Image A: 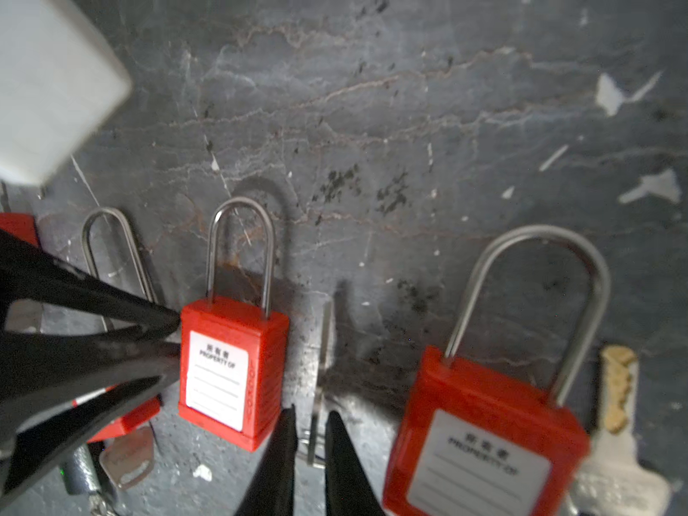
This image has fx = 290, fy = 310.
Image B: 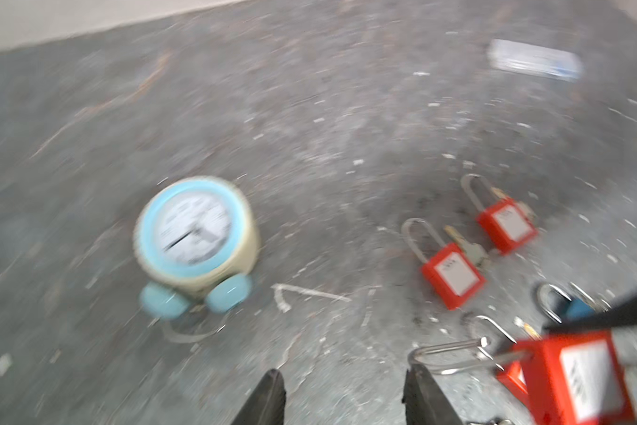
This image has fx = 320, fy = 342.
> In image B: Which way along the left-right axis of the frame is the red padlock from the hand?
right
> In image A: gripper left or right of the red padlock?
right
